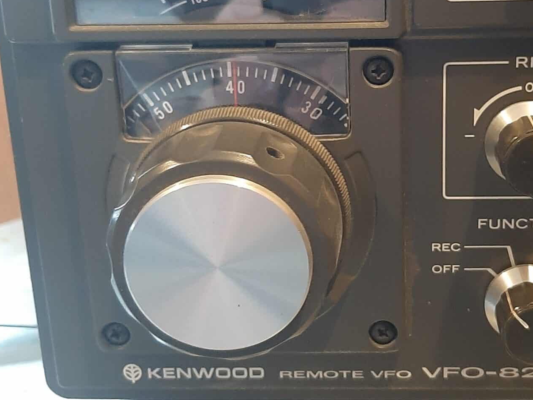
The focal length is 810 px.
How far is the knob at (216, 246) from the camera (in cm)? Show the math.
Edges: (230, 107), (230, 355)
Physical span ~ 5.9 cm
Apparent span = 355 - 107 = 248 px
Distance from the camera = focal length * physical span / apparent span = 810 * 5.9 / 248 = 19.3 cm
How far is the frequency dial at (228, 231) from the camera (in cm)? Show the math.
Edges: (225, 106), (225, 355)
Physical span ~ 5.9 cm
Apparent span = 355 - 106 = 249 px
Distance from the camera = focal length * physical span / apparent span = 810 * 5.9 / 249 = 19.2 cm
